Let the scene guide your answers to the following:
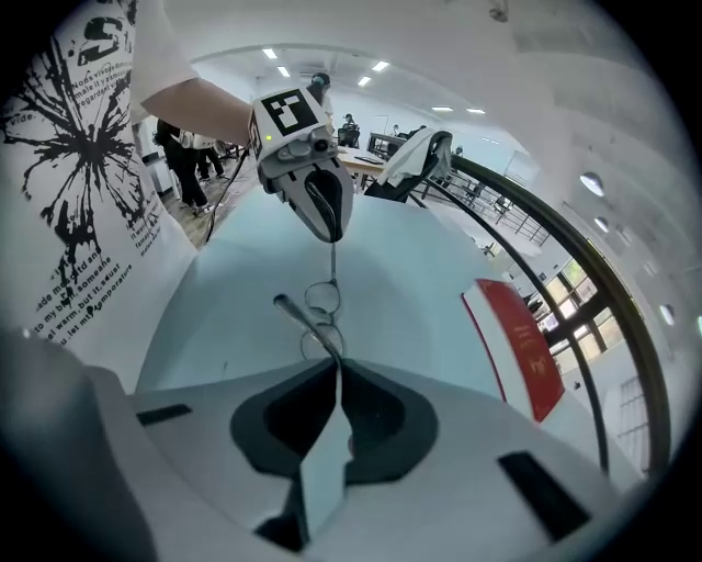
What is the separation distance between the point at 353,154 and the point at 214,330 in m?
1.746

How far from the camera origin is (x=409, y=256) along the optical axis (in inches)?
14.50

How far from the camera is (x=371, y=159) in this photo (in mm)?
1265

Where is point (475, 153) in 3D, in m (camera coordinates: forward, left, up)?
(3.127, -3.566, 3.401)

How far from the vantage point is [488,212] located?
10.992 feet

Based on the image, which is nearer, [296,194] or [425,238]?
[296,194]

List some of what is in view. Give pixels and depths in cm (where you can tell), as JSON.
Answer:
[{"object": "lenses", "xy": [321, 295], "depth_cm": 25.4}, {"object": "red book", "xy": [516, 345]}]

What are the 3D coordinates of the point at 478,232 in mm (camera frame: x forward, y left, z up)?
(3116, -3098, 1067)

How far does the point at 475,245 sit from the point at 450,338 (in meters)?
0.469

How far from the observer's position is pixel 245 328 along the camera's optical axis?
196 mm

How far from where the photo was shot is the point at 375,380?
0.254 ft

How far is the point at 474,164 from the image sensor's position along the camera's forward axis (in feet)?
2.058

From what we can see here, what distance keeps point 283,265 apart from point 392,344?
217 millimetres

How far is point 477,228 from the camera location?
316.4 centimetres

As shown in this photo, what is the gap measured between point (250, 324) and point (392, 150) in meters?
2.810

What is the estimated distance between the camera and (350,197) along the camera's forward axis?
8.47 inches

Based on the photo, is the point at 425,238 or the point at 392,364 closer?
the point at 392,364

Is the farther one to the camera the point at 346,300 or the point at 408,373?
the point at 346,300
